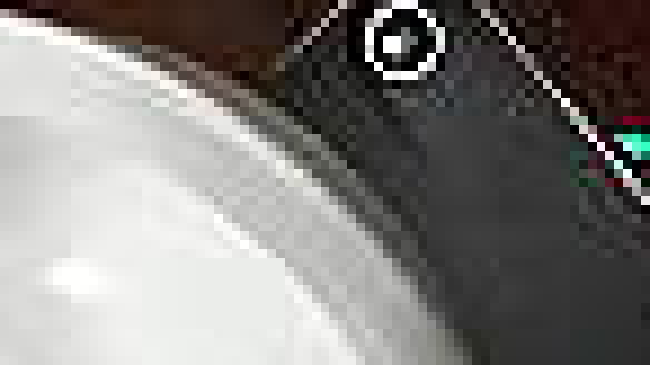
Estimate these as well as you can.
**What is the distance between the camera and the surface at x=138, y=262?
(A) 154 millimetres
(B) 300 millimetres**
A

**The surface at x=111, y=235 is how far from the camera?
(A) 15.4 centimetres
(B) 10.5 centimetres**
A

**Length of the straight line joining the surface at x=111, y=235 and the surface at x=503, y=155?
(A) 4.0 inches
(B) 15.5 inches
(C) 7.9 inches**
B

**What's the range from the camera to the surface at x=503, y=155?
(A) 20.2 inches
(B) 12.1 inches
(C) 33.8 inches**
A

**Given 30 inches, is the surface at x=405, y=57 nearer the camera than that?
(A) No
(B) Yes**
B

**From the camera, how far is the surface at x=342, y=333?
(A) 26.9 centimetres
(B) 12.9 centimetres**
B

